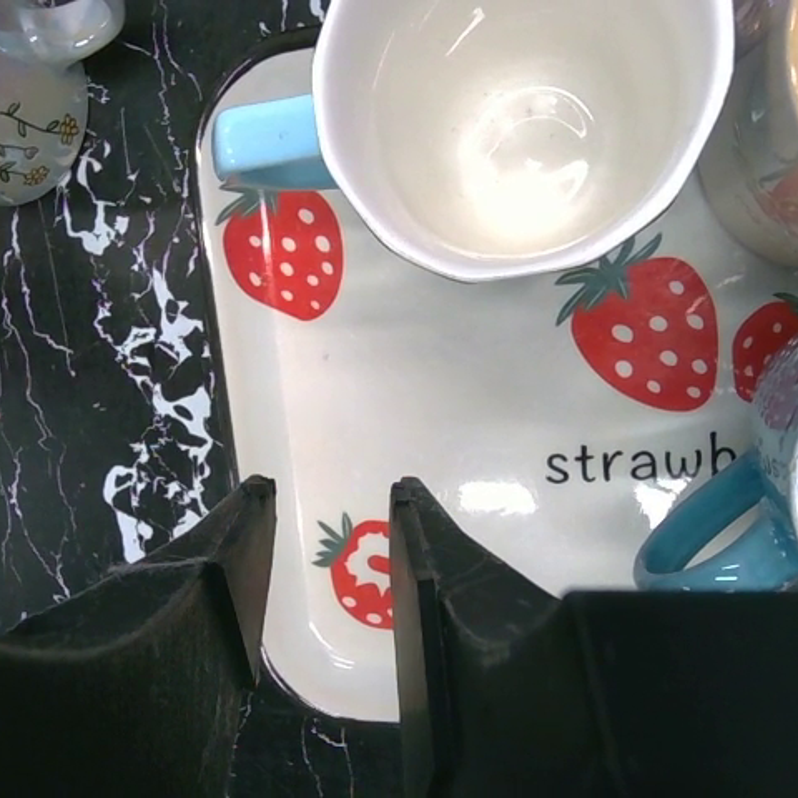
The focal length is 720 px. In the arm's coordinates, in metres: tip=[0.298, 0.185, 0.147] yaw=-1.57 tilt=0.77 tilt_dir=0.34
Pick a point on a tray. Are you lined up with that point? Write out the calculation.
Tray: pixel (406, 373)
Where the gripper would land, going straight down: (446, 401)
Gap right in the image ≈ -0.016 m
Gap up in the image ≈ 0.011 m
Image right, in the arm's axes = (cos(yaw), sin(yaw)) = (cos(-1.57), sin(-1.57)) = (0.001, -1.000)
Image up, in the arm's axes = (-sin(yaw), cos(yaw)) = (1.000, 0.001)
Move = gap right × image right + gap up × image up = -0.016 × (0.001, -1.000) + 0.011 × (1.000, 0.001) = (0.011, 0.016) m
Goal = tip + move = (0.298, 0.185) + (0.011, 0.016) = (0.309, 0.201) m
Length of the move = √(0.011² + 0.016²) = 0.019 m
Lined up (within 0.02 m)? 0.019 < 0.02, so yes
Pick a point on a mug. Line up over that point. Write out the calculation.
Mug: pixel (502, 120)
Where the gripper would land, going straight down: (446, 401)
Gap right in the image ≈ 0.019 m
Gap up in the image ≈ 0.099 m
Image right, in the arm's axes = (cos(yaw), sin(yaw)) = (cos(-1.57), sin(-1.57)) = (0.001, -1.000)
Image up, in the arm's axes = (-sin(yaw), cos(yaw)) = (1.000, 0.001)
Move = gap right × image right + gap up × image up = 0.019 × (0.001, -1.000) + 0.099 × (1.000, 0.001) = (0.099, -0.019) m
Goal = tip + move = (0.298, 0.185) + (0.099, -0.019) = (0.397, 0.166) m
Length of the move = √(0.099² + (-0.019)²) = 0.101 m
Already lined up (within 0.02 m)? 0.101 ≥ 0.02, so no
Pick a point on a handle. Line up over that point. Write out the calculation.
Handle: pixel (268, 158)
Where the gripper would land, going straight down: (446, 401)
Gap right in the image ≈ -0.024 m
Gap up in the image ≈ 0.072 m
Image right, in the arm's axes = (cos(yaw), sin(yaw)) = (cos(-1.57), sin(-1.57)) = (0.001, -1.000)
Image up, in the arm's axes = (-sin(yaw), cos(yaw)) = (1.000, 0.001)
Move = gap right × image right + gap up × image up = -0.024 × (0.001, -1.000) + 0.072 × (1.000, 0.001) = (0.072, 0.024) m
Goal = tip + move = (0.298, 0.185) + (0.072, 0.024) = (0.370, 0.209) m
Length of the move = √(0.072² + 0.024²) = 0.076 m
Already lined up (within 0.02 m)? 0.076 ≥ 0.02, so no
